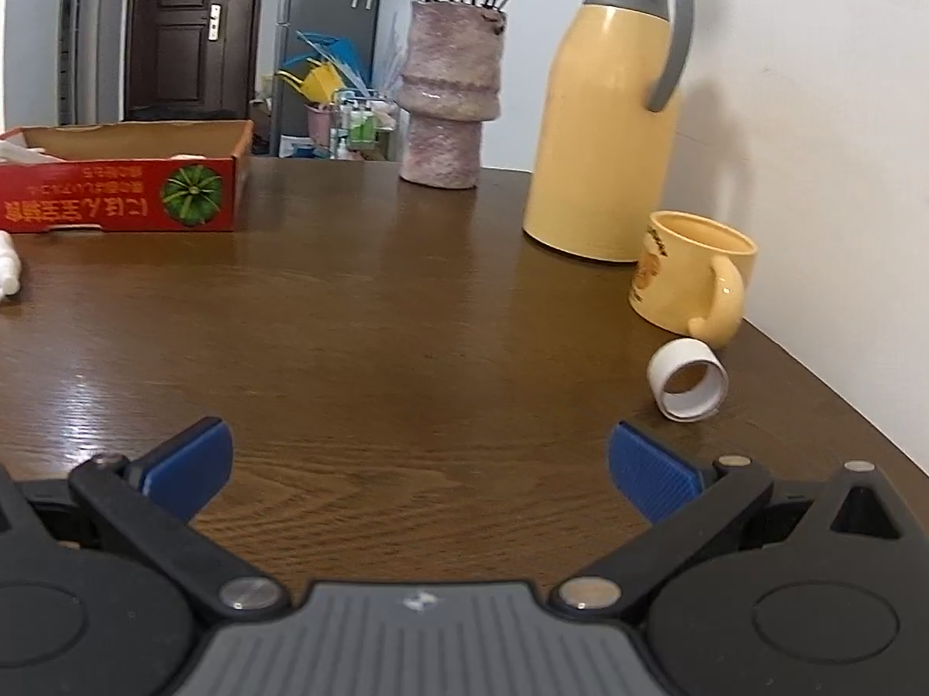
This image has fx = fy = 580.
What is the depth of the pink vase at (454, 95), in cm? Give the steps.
Physical span ~ 12.6 cm
Opposite edges: (399, 92), (498, 98)
Span in pixels = sqrt((498 - 399)**2 + (98 - 92)**2) = 99 px
Depth = focal length * physical span / span in pixels = 580 * 12.6 / 99 = 73.8 cm
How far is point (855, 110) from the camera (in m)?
0.40
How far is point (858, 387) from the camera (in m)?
0.40
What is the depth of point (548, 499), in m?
0.26
